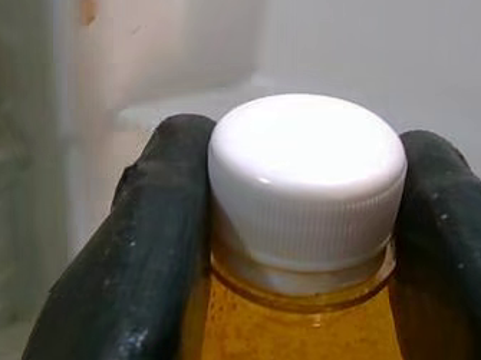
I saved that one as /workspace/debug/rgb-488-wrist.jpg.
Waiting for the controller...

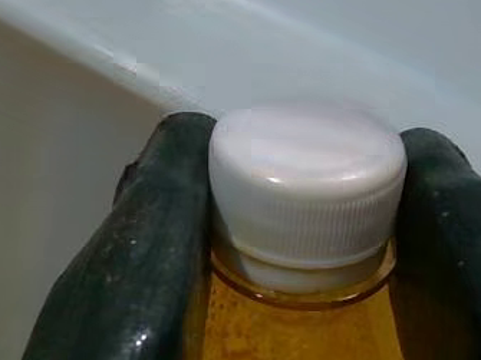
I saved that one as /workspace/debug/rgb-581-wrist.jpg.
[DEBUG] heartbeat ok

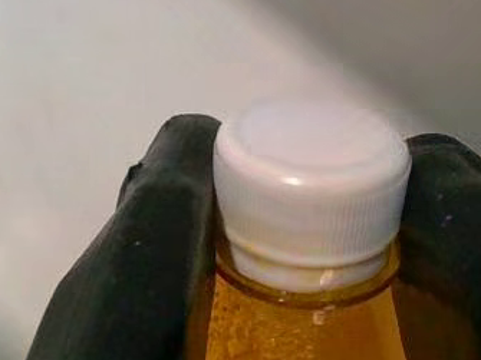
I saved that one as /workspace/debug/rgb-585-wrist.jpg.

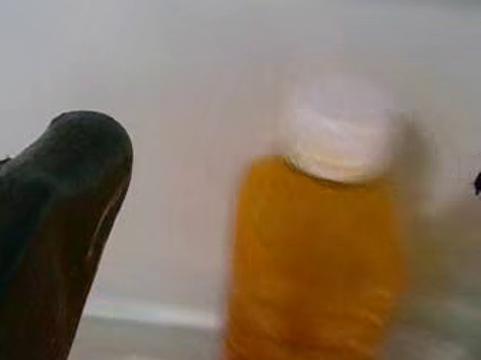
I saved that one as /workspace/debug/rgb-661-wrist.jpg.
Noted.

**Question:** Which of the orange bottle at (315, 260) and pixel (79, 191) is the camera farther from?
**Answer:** Out of the orange bottle at (315, 260) and pixel (79, 191), the one further from the camera is the orange bottle at (315, 260).

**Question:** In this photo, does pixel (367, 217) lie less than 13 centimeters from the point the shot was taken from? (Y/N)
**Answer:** N.

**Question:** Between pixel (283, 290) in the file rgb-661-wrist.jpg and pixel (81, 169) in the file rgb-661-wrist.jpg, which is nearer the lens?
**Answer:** Between pixel (81, 169) in the file rgb-661-wrist.jpg and pixel (283, 290) in the file rgb-661-wrist.jpg, the one more in the foreground is pixel (81, 169) in the file rgb-661-wrist.jpg.

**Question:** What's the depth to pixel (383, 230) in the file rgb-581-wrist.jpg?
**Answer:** Looking through the camera, pixel (383, 230) in the file rgb-581-wrist.jpg is about 8.0 centimeters away.

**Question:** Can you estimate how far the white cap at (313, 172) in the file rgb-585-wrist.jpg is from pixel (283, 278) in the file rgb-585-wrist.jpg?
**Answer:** The straight-line distance between pixel (283, 278) in the file rgb-585-wrist.jpg and the white cap at (313, 172) in the file rgb-585-wrist.jpg is 1.4 centimeters.

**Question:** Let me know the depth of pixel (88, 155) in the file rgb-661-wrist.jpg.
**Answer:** Pixel (88, 155) in the file rgb-661-wrist.jpg is at a depth of 8.7 centimeters.

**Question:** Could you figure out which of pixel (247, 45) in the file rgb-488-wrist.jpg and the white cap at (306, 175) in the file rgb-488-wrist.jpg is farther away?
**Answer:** As for pixel (247, 45) in the file rgb-488-wrist.jpg and the white cap at (306, 175) in the file rgb-488-wrist.jpg, the farther away is pixel (247, 45) in the file rgb-488-wrist.jpg.

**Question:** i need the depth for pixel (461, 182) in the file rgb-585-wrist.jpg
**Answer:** The depth of pixel (461, 182) in the file rgb-585-wrist.jpg is 7.2 centimeters.

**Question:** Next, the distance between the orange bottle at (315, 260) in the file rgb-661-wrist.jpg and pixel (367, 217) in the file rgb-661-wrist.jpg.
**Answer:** The distance separating the orange bottle at (315, 260) in the file rgb-661-wrist.jpg and pixel (367, 217) in the file rgb-661-wrist.jpg is roughly 1.9 centimeters.

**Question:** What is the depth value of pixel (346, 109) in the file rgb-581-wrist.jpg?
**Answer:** The camera is separated from pixel (346, 109) in the file rgb-581-wrist.jpg by 9.1 centimeters.

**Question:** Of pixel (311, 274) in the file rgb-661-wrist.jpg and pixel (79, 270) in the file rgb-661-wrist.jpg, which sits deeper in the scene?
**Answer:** Between pixel (311, 274) in the file rgb-661-wrist.jpg and pixel (79, 270) in the file rgb-661-wrist.jpg, the more distant from the lens is pixel (311, 274) in the file rgb-661-wrist.jpg.

